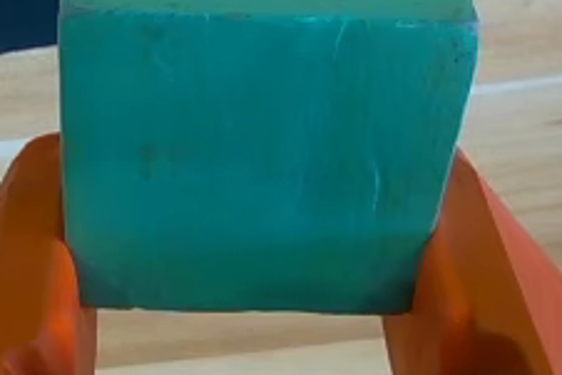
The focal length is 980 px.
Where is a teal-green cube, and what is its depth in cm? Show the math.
Position in the image: (269, 21)
Opposite edges: (62, 83), (467, 89)
Apparent size = √((467 − 62)² + (89 − 83)²) = 405 px
True size ≈ 4.2 cm
Depth = focal length × true size ÷ apparent size = 980 × 4.2 ÷ 405 = 10.2 cm
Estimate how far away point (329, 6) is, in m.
0.10
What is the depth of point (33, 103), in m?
0.25
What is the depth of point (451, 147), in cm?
10.5
